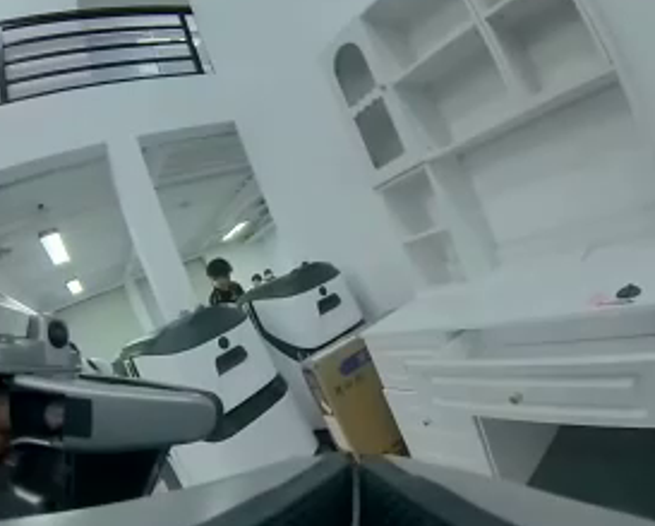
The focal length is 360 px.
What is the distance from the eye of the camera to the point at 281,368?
1.88 metres

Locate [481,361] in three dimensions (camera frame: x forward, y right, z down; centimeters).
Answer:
(73.0, 33.3, 21.5)

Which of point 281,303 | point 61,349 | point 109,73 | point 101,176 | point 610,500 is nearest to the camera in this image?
point 61,349

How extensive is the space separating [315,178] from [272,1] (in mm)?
1172

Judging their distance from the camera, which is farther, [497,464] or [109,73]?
[109,73]

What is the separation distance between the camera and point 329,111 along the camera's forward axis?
6.308 ft

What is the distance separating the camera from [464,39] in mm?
1070

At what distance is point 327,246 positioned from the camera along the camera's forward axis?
232.0 centimetres

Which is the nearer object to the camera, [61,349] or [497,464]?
[61,349]

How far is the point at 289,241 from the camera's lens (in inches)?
105.81

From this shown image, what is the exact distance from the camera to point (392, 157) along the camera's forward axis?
1398mm

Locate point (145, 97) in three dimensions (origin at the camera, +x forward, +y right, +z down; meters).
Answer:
(2.425, -1.355, -1.221)

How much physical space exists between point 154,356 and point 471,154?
4.971ft

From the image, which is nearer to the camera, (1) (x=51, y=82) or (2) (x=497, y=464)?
(2) (x=497, y=464)

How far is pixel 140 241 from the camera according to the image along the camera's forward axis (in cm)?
225.6

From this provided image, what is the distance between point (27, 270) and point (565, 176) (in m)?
5.76

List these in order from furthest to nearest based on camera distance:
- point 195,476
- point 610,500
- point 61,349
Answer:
point 195,476 > point 610,500 > point 61,349

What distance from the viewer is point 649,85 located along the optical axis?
0.81m

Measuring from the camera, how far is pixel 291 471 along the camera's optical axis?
96 millimetres

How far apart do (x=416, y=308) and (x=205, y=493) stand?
4.365 ft

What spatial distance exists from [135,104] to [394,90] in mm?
2035

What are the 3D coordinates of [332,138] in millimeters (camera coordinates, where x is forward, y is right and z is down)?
(1985, 22, -704)

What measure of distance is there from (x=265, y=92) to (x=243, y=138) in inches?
20.12
